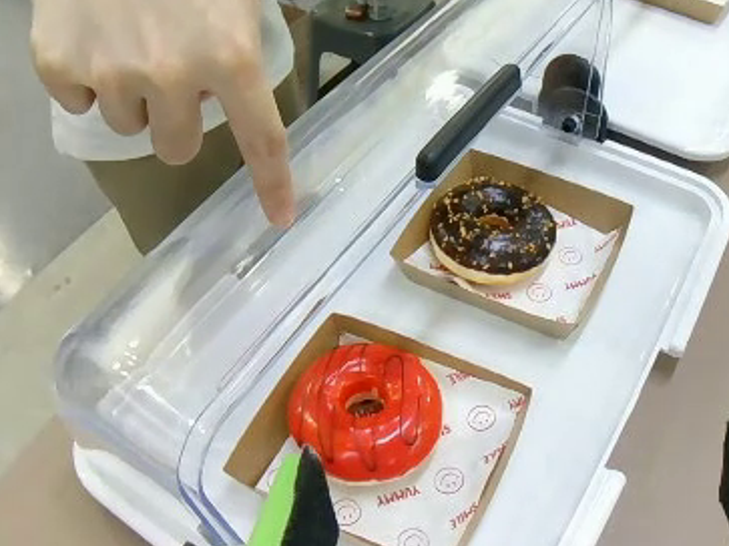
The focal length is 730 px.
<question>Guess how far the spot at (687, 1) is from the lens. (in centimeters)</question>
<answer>About 72.7 cm.</answer>
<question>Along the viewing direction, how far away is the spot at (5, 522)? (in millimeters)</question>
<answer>Estimated at 428 mm.</answer>
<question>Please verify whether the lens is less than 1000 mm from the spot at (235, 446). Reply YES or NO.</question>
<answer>YES.</answer>
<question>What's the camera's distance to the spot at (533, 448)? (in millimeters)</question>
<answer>I'd say 434 mm.</answer>
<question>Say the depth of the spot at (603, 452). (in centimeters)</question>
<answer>Somewhere near 41.0 cm.</answer>
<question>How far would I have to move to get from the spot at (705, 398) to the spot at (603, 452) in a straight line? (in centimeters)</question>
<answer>It's about 9.8 cm.</answer>
